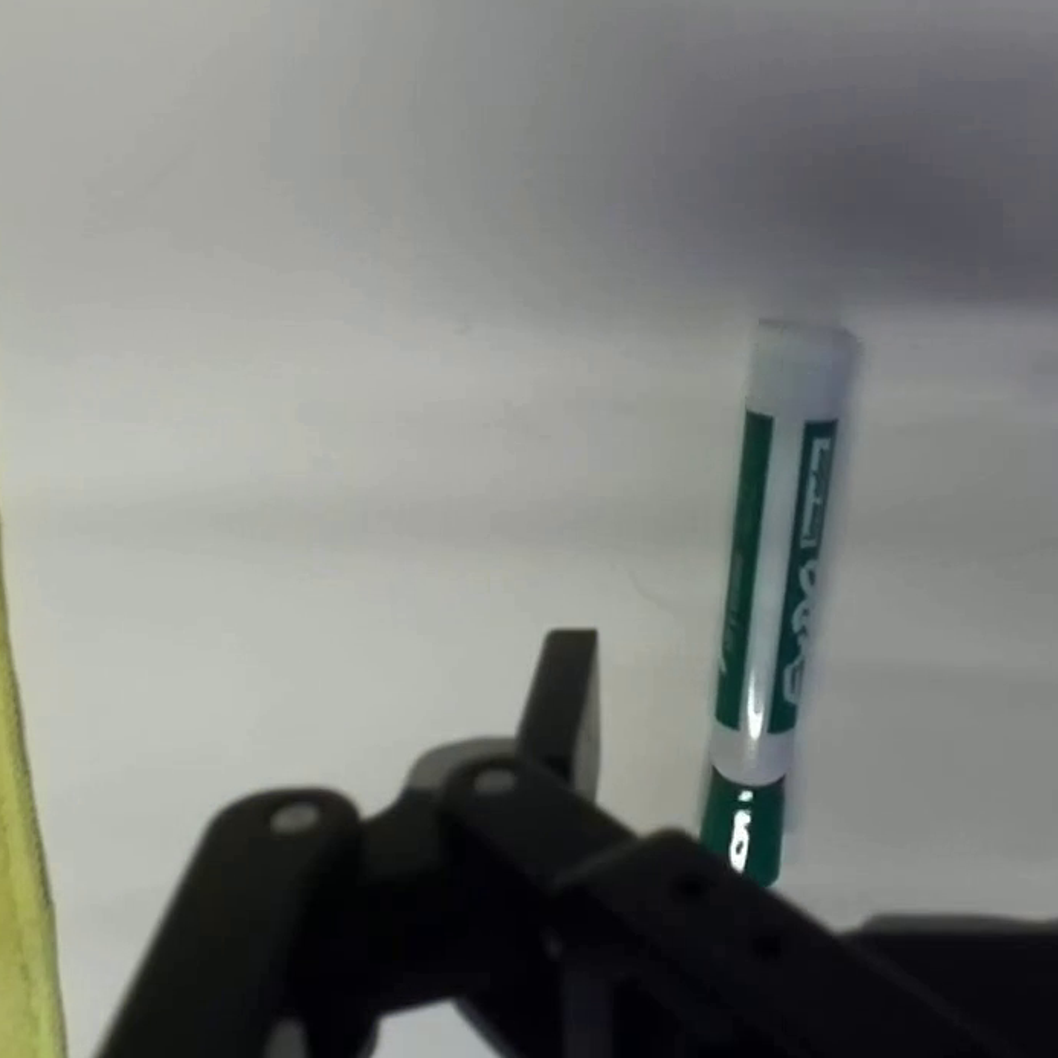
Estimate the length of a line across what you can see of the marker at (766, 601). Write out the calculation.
True span ≈ 2.0 cm
Edge pixels: (725, 596), (816, 608)
Apparent span = √((816 - 725)² + (608 - 596)²) = 92 px
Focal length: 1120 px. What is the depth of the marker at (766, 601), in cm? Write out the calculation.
Distance = focal length × true span / apparent span = 1120 × 2.0 / 92 = 24.3 cm
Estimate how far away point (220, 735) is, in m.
0.24
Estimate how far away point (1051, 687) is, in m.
0.25
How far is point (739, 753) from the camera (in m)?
0.25
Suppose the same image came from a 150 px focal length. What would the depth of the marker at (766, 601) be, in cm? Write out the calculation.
Distance = focal length × true span / apparent span = 150 × 2.0 / 92 = 3.3 cm
